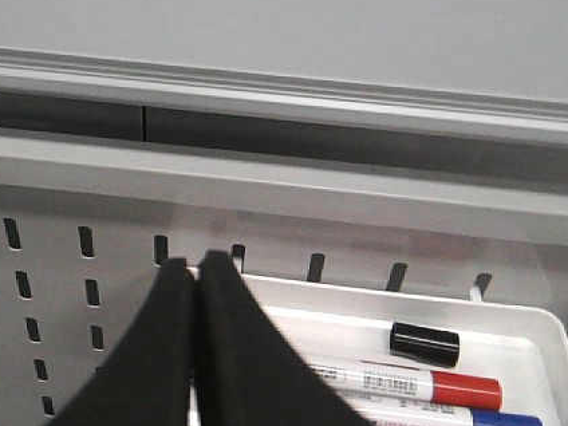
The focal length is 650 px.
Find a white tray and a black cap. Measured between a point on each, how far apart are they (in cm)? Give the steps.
White tray: at (529, 335), depth ≈ 34.3 cm
Black cap: at (423, 343), depth ≈ 33.9 cm
Offset across the image ≈ 5.6 cm
Depth offset = 34.3 − 33.9 = 0.4 cm
Distance = √(offset across the image² + depth offset²) = √(5.6² + 0.4²) = 5.6 cm
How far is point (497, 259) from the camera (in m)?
0.327
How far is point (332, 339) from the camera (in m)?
0.344
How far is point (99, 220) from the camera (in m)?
0.344
